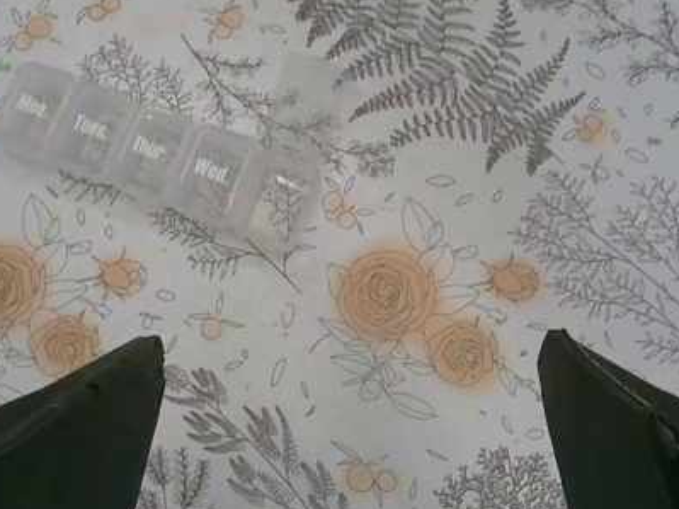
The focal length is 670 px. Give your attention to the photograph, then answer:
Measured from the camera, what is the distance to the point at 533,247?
0.957ft

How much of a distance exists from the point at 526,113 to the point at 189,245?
0.165 m

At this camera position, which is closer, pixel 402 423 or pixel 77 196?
pixel 402 423

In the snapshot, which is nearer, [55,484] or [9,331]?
[55,484]

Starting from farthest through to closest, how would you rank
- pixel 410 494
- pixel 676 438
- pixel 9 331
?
pixel 9 331 → pixel 410 494 → pixel 676 438

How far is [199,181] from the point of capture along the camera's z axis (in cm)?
28.1

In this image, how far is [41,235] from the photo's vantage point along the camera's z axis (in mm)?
303

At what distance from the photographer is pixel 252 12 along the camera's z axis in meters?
0.324

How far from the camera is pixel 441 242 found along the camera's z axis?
0.964 feet

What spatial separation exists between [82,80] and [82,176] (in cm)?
4.3

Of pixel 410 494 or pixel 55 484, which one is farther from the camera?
pixel 410 494

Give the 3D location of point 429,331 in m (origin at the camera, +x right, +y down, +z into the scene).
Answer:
(0.039, 0.033, 0.285)

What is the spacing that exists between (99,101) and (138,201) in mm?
46

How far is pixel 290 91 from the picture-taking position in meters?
0.314

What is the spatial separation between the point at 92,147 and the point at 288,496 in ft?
0.550

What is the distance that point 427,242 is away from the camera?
29.4cm

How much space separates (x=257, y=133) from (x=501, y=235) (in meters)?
0.120

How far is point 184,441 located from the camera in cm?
27.9

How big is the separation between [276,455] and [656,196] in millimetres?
201

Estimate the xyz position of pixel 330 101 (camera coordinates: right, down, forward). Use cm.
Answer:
(-0.4, -7.1, 31.2)

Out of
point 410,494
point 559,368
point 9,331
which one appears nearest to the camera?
point 559,368

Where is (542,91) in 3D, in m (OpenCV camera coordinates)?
(0.094, -0.076, 0.309)

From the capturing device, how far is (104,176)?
0.936ft
